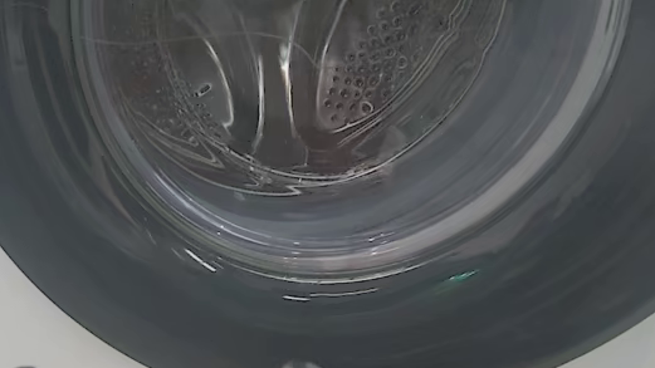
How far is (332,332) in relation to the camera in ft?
1.463

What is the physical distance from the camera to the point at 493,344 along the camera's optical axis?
0.457 m

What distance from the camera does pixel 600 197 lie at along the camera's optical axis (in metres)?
0.443

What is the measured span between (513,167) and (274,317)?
7.26 inches

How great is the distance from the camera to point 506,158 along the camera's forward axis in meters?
0.462

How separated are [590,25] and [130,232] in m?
0.299

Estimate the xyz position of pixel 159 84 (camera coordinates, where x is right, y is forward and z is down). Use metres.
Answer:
(-0.109, 0.413, -0.067)

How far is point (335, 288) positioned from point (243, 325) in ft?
0.229

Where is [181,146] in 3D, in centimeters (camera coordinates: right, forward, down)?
(-9.8, 42.9, -2.7)

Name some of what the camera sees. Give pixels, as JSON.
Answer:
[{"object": "steel drum", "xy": [351, 62]}]

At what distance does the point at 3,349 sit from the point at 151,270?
0.139 meters

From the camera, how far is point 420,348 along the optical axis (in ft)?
1.488

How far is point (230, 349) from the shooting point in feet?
1.437

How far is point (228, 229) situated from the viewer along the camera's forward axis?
442 mm

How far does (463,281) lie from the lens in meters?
0.452
